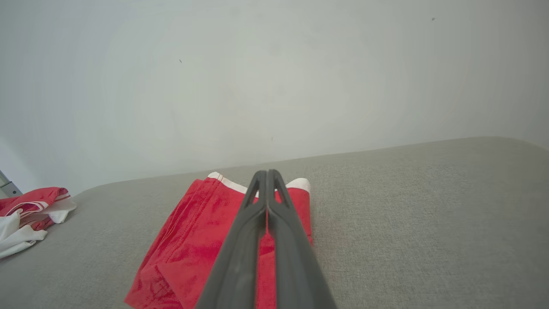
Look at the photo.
Input: Does pixel 188,281 appear closer to the camera than pixel 152,213 in this picture?
Output: yes
Input: Would pixel 248,67 be more than 100 cm from the camera in this shot?
Output: no
Input: So how far is pixel 152,213 from pixel 338,216?
Output: about 30.8 cm
Input: From the camera's point of view, is pixel 122,282 or pixel 279,117 farther away?
Output: pixel 279,117
Input: I'm trying to tell which is farther from the camera, pixel 99,119 or pixel 338,216.
Output: pixel 99,119
